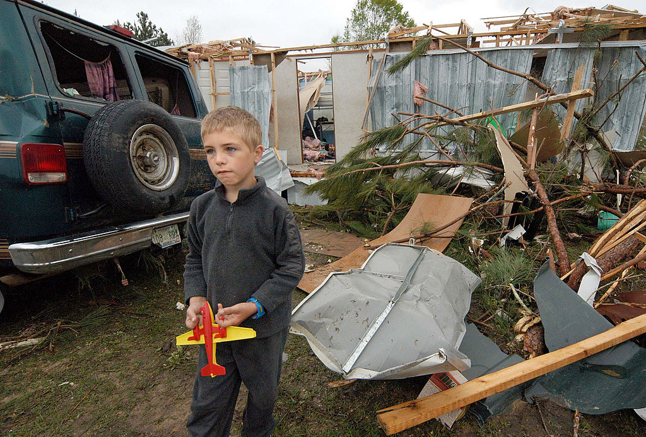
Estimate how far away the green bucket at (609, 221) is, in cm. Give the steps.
Opposite edges: (597, 219), (619, 219)
Actual span ≈ 25.5 cm
Apparent span = 619 − 597 = 22 px
Focal length ≈ 340 px
Distance = focal length × actual span / apparent span = 340 × 25.5 / 22 = 394.1 cm
